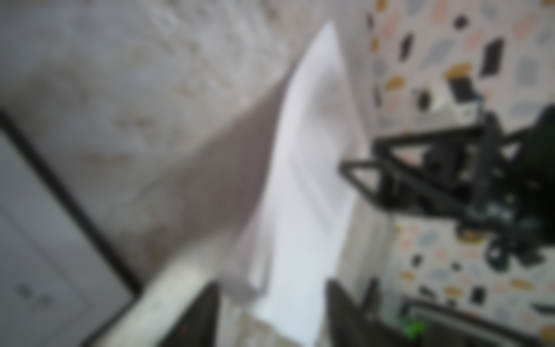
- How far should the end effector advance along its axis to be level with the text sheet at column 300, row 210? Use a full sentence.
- Only counting the approach direction, the text sheet at column 300, row 210 is forward of the fingertip plane by 10.5 centimeters.
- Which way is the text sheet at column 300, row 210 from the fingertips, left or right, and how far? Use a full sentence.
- The left-right offset of the text sheet at column 300, row 210 with respect to the end effector is 3.0 centimeters to the right.
